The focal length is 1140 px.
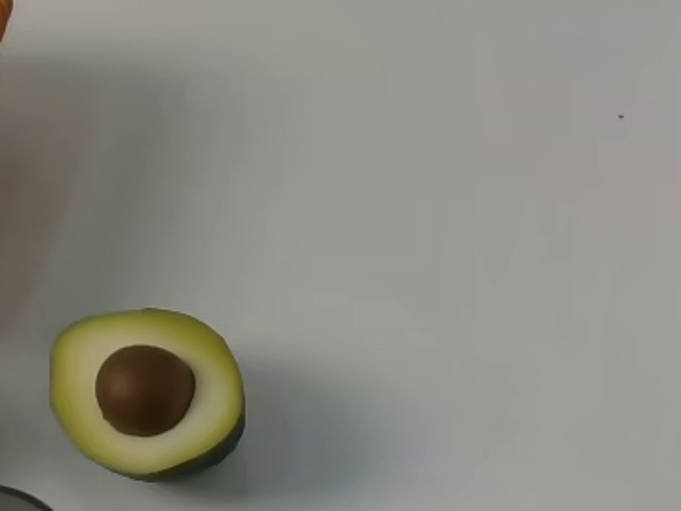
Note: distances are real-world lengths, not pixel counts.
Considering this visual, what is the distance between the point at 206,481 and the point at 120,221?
0.146 metres

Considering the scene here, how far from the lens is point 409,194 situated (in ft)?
1.743

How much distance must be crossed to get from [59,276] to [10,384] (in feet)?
0.196

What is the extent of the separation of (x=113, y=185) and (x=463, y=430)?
8.10 inches

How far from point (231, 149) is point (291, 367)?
0.452 ft

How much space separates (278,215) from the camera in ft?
1.708

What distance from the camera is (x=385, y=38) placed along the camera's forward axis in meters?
0.613

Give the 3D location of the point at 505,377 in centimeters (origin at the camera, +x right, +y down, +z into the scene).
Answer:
(6.5, 4.9, 45.8)

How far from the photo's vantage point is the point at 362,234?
0.513 meters

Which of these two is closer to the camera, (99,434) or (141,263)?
(99,434)

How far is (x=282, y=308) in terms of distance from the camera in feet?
1.581

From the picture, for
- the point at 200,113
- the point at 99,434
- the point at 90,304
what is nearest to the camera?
the point at 99,434

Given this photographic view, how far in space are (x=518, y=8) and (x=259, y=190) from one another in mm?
197

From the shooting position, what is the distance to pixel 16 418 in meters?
0.441

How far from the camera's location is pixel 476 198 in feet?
1.738

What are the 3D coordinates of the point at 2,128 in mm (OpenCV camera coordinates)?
(-166, -63, 561)

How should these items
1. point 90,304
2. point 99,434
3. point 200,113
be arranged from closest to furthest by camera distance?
point 99,434 → point 90,304 → point 200,113

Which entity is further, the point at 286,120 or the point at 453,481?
the point at 286,120

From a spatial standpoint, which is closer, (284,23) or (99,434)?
(99,434)

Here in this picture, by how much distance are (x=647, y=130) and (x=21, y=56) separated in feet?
1.049

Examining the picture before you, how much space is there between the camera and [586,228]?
0.517 metres

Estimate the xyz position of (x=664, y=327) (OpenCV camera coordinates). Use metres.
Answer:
(0.132, 0.030, 0.477)

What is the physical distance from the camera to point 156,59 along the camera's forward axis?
1.970 feet
